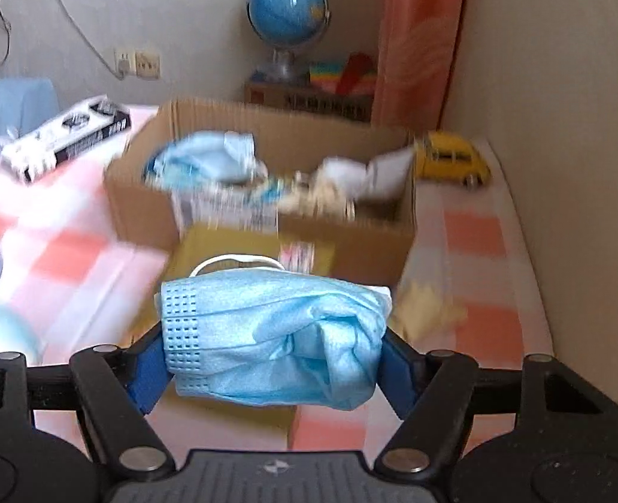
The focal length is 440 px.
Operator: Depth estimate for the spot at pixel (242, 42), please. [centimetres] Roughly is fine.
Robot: approximately 122 cm
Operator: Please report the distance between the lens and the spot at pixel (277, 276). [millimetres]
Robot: approximately 125 mm
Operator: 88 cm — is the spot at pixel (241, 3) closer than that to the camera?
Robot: no
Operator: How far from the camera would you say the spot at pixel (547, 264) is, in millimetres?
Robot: approximately 340 mm
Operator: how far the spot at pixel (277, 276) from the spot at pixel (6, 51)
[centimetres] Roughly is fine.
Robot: approximately 179 cm
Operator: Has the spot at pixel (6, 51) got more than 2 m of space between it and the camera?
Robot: no
